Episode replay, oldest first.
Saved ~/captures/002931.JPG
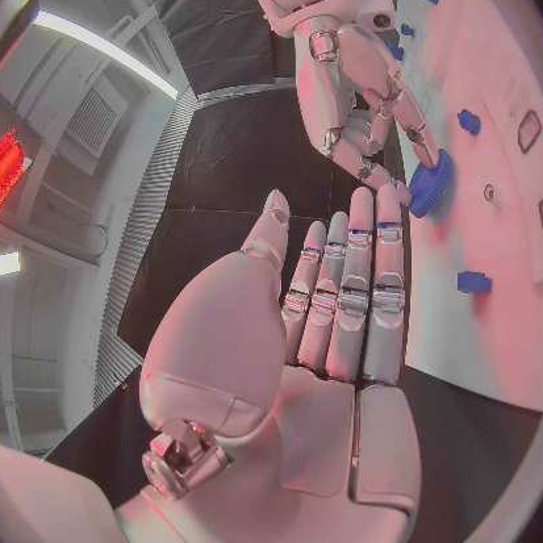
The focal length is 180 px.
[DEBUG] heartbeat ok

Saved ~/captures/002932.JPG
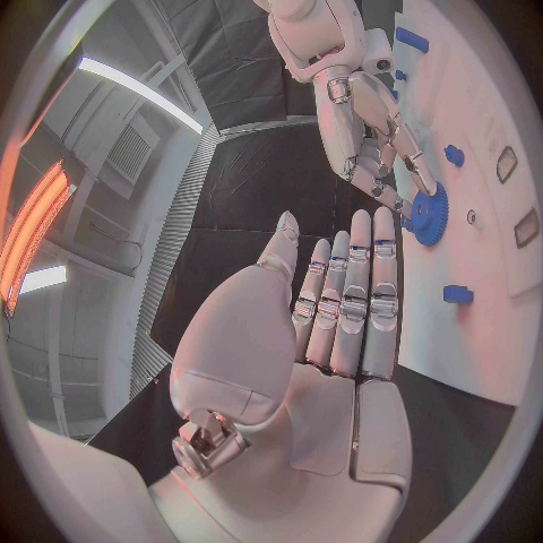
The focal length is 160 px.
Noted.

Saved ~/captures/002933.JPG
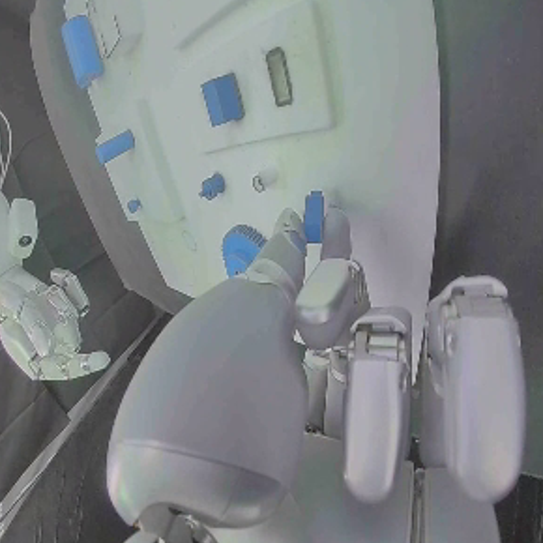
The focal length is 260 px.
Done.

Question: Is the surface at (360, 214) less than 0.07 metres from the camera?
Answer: No.

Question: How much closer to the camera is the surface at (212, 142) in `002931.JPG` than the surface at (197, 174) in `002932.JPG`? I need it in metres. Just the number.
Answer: 0.224

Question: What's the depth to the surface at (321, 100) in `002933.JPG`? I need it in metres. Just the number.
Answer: 0.113

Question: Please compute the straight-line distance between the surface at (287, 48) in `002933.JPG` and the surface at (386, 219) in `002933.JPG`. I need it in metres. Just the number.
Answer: 0.090

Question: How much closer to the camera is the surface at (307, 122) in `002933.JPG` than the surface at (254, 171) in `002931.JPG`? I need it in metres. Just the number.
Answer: 0.721

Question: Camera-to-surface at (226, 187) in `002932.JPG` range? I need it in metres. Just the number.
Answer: 1.009

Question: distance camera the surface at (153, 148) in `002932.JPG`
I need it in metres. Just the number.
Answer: 1.329

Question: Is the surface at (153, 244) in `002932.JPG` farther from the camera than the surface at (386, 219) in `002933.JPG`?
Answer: Yes.

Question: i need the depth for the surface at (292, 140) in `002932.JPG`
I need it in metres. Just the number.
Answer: 0.905

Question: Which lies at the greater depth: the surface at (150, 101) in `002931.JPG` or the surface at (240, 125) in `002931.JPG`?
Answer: surface at (150, 101) in `002931.JPG`

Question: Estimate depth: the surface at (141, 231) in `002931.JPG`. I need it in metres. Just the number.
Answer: 1.050

